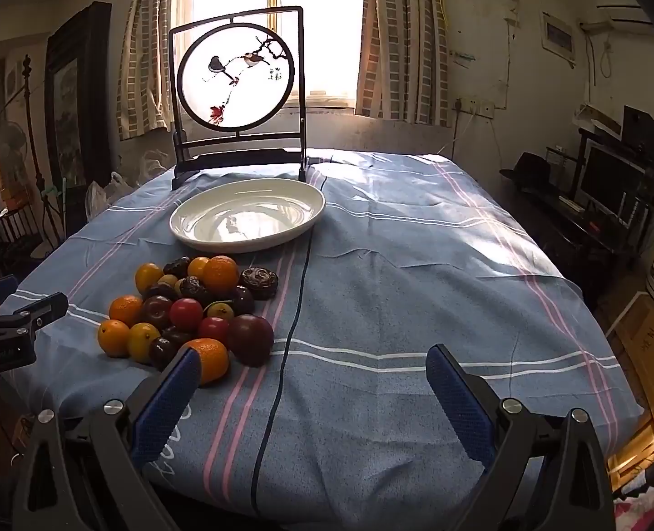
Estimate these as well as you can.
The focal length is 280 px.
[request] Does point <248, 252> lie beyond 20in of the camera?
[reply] No
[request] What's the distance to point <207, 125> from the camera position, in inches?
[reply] 24.1
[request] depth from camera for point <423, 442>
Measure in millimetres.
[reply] 155
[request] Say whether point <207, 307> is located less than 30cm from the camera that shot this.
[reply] Yes
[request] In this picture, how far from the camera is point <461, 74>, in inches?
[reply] 40.0
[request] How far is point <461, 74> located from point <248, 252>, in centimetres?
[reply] 136.2
